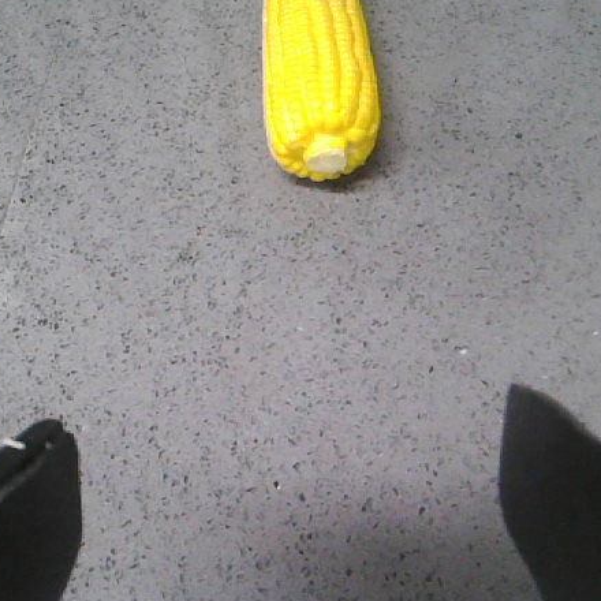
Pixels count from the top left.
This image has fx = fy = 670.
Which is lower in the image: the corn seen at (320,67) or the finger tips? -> The finger tips are lower in the image.
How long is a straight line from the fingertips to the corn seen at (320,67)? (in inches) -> Close to 8.3 inches.
